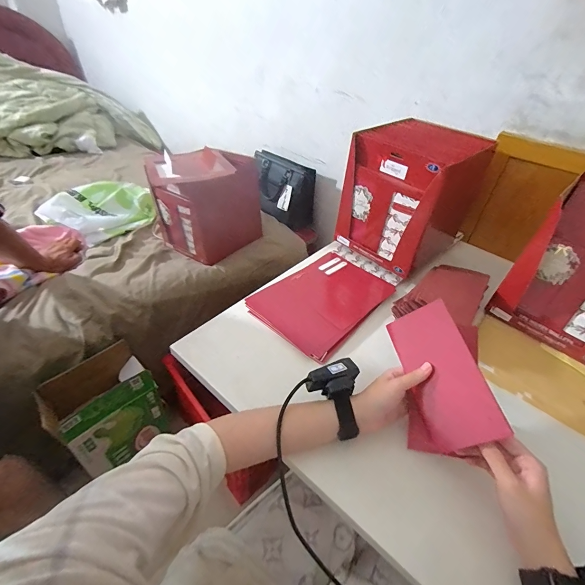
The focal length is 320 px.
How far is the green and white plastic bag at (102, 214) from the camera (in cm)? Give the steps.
Edges: (45, 224), (149, 189)
Real size ≈ 34.5 cm
Size in pixels = √((149 − 45)² + (224 − 189)²) = 110 px
Distance = focal length × real size ÷ size in pixels = 320 × 34.5 ÷ 110 = 100.4 cm
